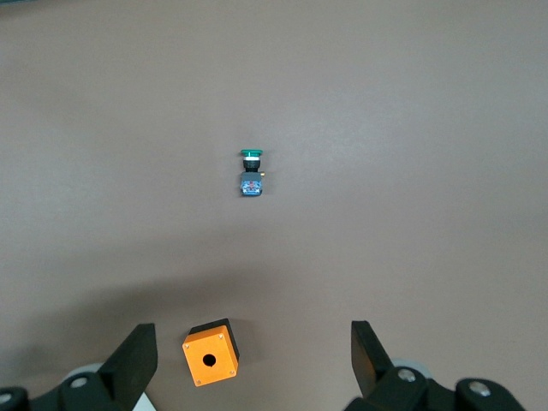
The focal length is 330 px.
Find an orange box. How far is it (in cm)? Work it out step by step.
Pixel: (210, 348)
Edges: (202, 324), (219, 380)
Size in pixels = √((219 − 202)² + (380 − 324)²) = 59 px
Actual size ≈ 9.8 cm
Depth = focal length × actual size / size in pixels = 330 × 9.8 / 59 = 54.8 cm
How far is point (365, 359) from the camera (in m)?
0.124
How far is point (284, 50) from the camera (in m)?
0.565
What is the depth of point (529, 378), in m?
0.628
